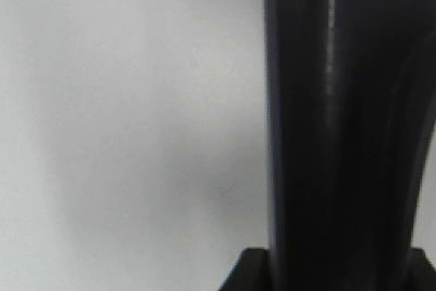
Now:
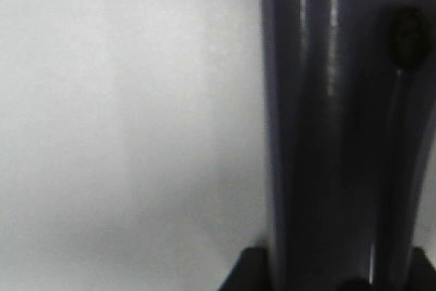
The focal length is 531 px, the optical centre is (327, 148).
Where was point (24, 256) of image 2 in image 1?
[179, 241]
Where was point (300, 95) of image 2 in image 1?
moved
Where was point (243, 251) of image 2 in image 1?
on the gripper
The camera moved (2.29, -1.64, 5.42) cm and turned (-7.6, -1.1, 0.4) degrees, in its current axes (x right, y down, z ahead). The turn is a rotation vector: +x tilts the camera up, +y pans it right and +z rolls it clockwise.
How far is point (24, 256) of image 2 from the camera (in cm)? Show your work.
Same point in image 1: (179, 241)
Lens distortion: small
With the camera's turn undone = (179, 241) rotated by (7.6, 1.1, -0.4) degrees = (192, 170)
Parallax in x = 192 - 24 = 168 px
Pixels from centre = 192 - 327 = -135 px
Depth = (focal length * move right - pixels from centre * move ahead) / parallax = (531 * 2.29 - (-135) * 5.42) / 168 = (1215.99 - (-731.7)) / 168 = 1947.69 / 168 = 11.6 cm
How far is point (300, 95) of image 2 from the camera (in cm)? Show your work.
Same point in image 1: it moved, so can't triangulate
Depth by eye ~ 11.3 cm
